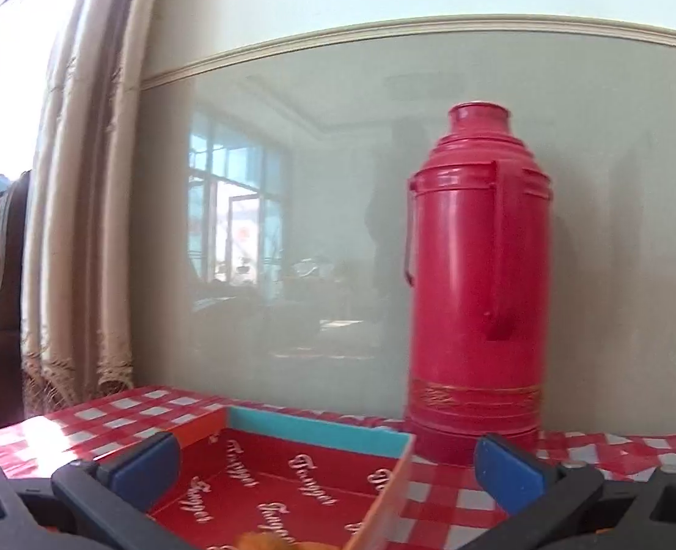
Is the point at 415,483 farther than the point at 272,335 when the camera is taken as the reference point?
No

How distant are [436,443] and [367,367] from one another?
20.0cm

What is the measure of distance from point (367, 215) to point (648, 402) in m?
0.450

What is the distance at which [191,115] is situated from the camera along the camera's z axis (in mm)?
719

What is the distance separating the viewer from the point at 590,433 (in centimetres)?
48.9

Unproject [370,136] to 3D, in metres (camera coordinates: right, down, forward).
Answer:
(0.044, -0.193, 0.610)

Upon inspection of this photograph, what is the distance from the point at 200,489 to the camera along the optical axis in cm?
32.5

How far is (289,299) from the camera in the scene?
0.640m

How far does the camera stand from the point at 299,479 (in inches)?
13.89

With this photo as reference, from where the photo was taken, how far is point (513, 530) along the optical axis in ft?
0.200

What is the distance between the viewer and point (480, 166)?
0.399m

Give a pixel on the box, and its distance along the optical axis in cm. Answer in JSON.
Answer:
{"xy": [316, 434], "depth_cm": 35.3}

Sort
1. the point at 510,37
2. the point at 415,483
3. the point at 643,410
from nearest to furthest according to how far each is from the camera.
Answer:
the point at 415,483
the point at 643,410
the point at 510,37

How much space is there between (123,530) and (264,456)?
1.080 ft

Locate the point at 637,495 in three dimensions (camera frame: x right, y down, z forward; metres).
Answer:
(0.058, 0.040, 0.066)

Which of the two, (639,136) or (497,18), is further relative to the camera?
(497,18)

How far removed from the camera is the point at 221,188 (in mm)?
689

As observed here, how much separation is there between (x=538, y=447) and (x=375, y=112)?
476 mm
